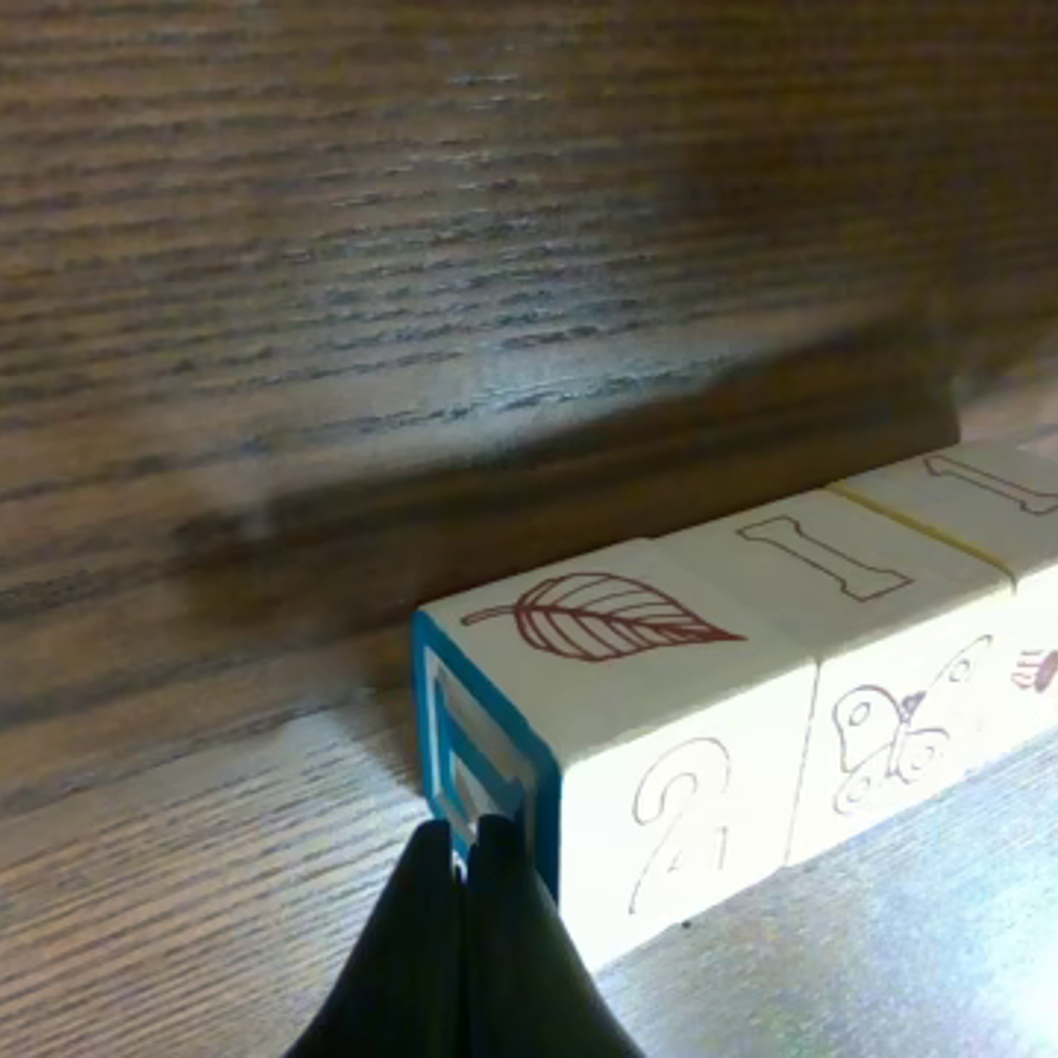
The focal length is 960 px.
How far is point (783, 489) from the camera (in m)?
0.127
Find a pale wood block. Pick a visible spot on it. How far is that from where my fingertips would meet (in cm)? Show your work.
Where the fingertips would meet: pixel (464, 869), depth ≈ 9.5 cm
Pale wood block: pixel (609, 686), depth ≈ 9.0 cm
Ahead = object depth - fingertip depth = 9.0 - 9.5 = -0.5 cm
Right of the fingertips ≈ 1.4 cm
Down from the fingertips ≈ -1.9 cm
Distance = √(ahead² + right² + down²) = √((-0.5)² + 1.4² + (-1.9)²) = 2.4 cm
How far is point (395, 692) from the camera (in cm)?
10.9
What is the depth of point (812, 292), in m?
0.116
